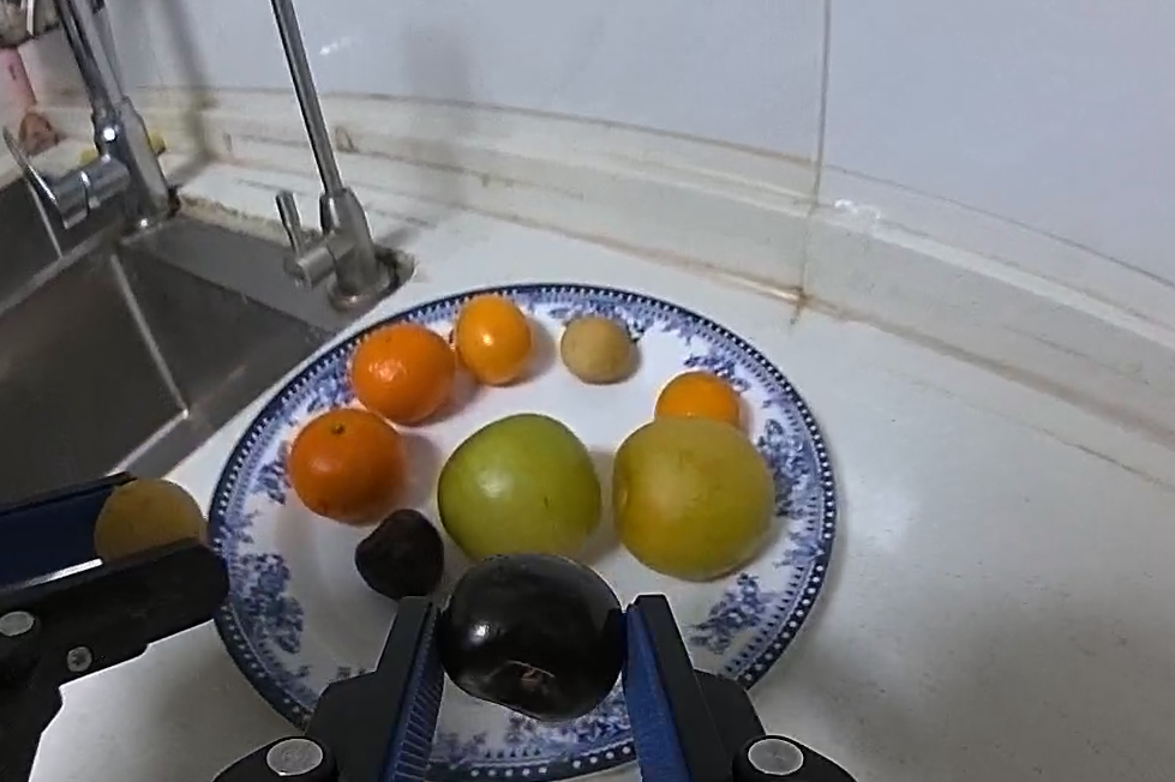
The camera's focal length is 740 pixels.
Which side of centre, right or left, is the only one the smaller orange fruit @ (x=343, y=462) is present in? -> left
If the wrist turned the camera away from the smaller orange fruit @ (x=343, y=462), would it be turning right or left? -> right
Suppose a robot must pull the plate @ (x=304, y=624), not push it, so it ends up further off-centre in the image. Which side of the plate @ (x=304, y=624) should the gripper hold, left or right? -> left
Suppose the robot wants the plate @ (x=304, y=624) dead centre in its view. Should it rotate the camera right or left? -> left
